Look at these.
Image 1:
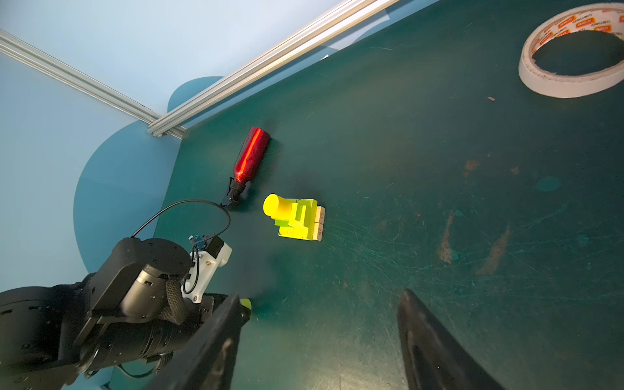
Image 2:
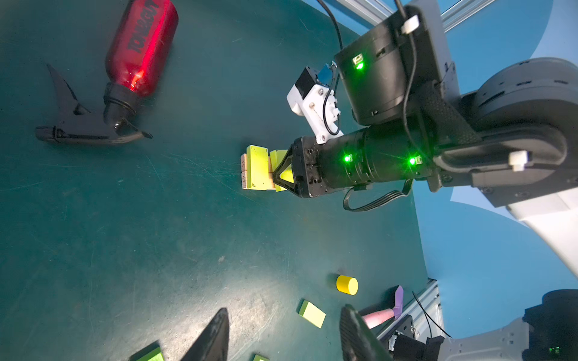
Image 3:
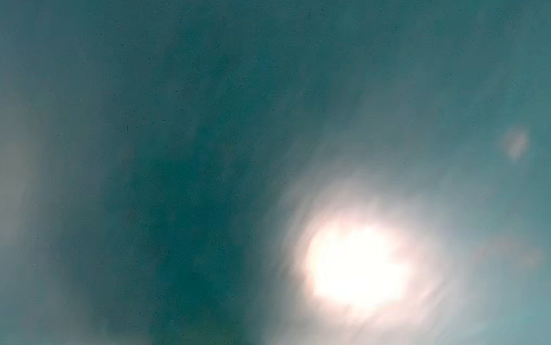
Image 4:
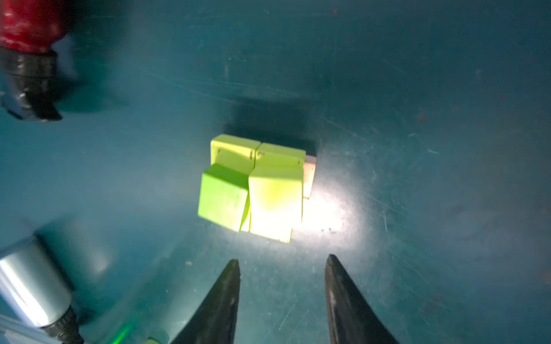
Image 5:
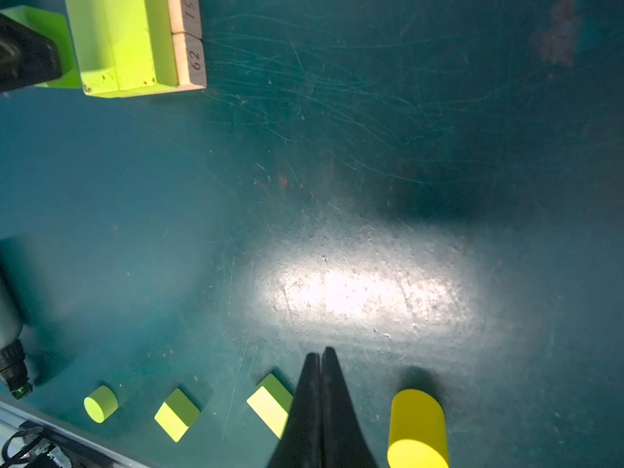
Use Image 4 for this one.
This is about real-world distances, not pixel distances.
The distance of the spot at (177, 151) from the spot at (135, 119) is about 4 cm.
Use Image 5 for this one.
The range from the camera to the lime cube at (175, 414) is 24 cm.
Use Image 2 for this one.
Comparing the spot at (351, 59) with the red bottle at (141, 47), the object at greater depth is the red bottle at (141, 47).
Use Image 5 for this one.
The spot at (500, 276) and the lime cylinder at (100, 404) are 38 cm apart.
